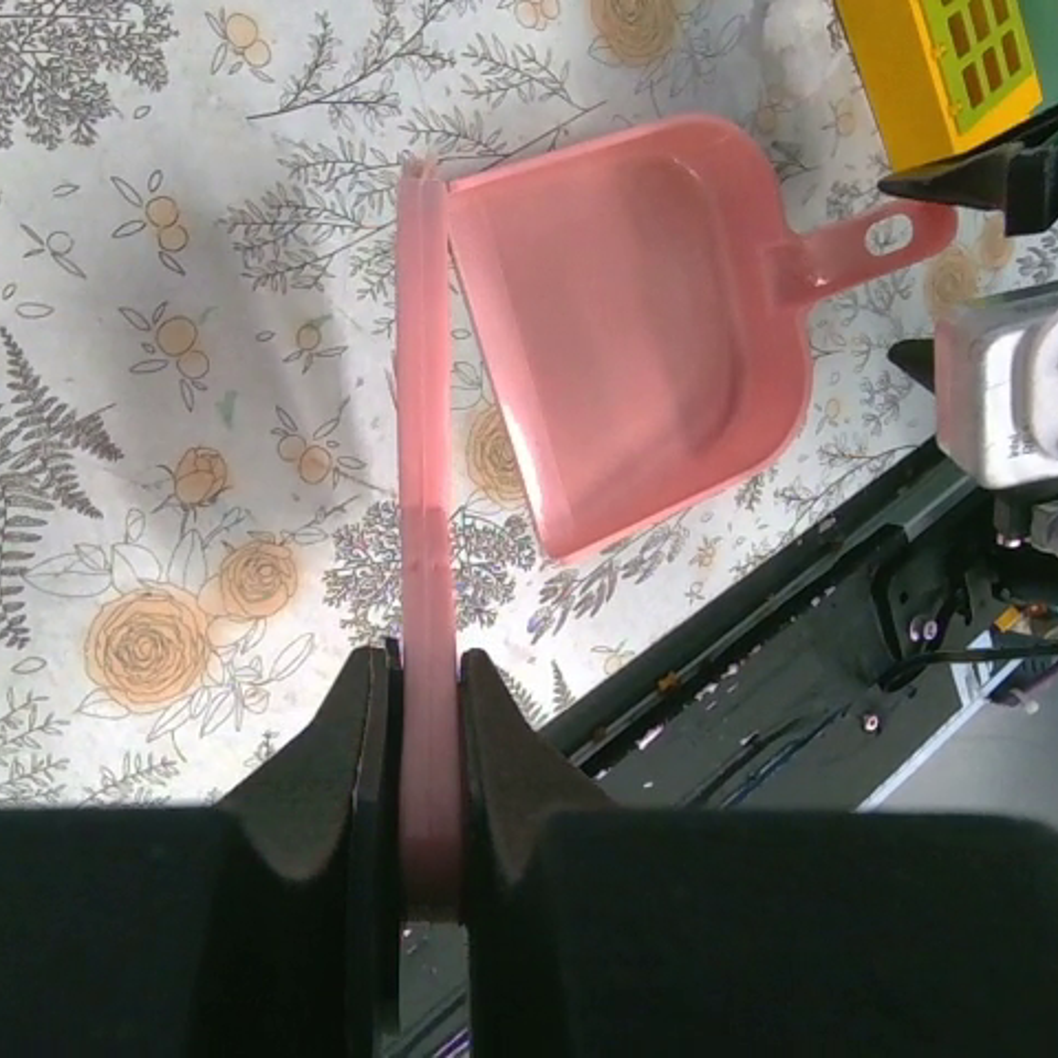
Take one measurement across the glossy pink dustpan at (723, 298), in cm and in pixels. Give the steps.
Actual span ~ 13.6 cm
Edges: (668, 120), (773, 459)
Span in pixels = sqrt((773 - 668)**2 + (459 - 120)**2) = 355 px
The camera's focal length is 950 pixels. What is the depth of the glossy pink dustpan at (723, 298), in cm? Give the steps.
Depth = focal length * actual span / span in pixels = 950 * 13.6 / 355 = 36.4 cm
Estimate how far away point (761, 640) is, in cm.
43.4
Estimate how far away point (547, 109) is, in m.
0.34
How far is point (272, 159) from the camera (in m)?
0.30
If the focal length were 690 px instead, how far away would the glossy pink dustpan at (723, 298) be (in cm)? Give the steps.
Depth = focal length * actual span / span in pixels = 690 * 13.6 / 355 = 26.4 cm
